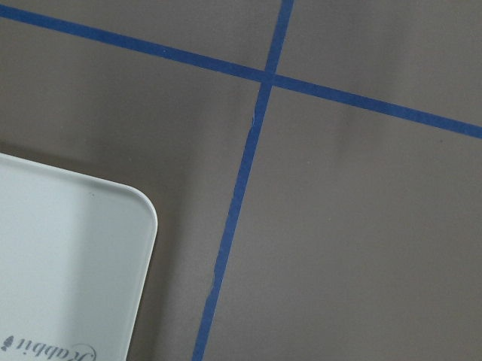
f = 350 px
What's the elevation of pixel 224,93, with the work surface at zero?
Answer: 0.000m
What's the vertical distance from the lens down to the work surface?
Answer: 0.309m
